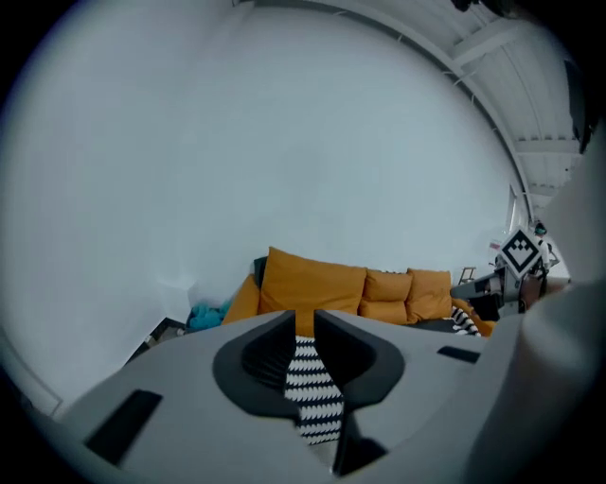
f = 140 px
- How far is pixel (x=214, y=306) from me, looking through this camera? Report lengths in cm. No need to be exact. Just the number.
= 81
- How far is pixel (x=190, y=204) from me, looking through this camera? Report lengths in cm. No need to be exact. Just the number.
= 66
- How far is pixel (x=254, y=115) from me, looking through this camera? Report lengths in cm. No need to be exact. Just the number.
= 59
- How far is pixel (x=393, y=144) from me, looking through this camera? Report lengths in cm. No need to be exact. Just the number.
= 69
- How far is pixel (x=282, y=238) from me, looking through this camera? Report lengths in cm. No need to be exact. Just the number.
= 76
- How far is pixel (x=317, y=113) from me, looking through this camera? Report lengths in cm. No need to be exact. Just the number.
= 62
